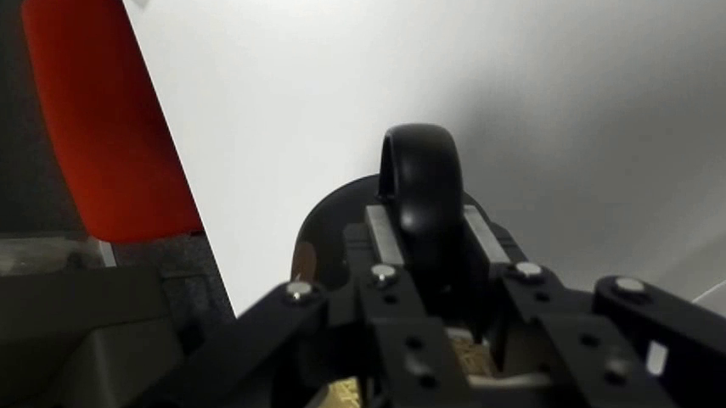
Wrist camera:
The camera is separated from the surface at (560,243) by 34.6 cm.
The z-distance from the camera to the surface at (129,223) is 67.3 cm.
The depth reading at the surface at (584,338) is 10.3 cm.
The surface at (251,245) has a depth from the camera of 51.8 cm.
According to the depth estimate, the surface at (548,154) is 34.9 cm from the camera.
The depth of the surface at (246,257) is 52.4 cm.
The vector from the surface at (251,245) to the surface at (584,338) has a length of 43.7 cm.
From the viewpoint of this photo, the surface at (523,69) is 35.8 cm away.
